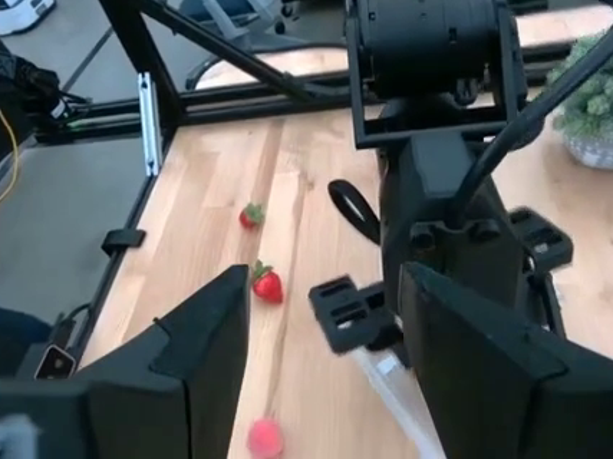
Query: Which direction and how far sideways to align the fingertips with the red strawberry @ [266, 280]? Reply in plain English.
Result: Roughly 24 millimetres to the left for the red strawberry @ [266, 280].
Query: Along the approach direction, how far must the gripper still advance to reach the red strawberry @ [266, 280]? Reply in plain English.
Result: Approx. 335 millimetres.
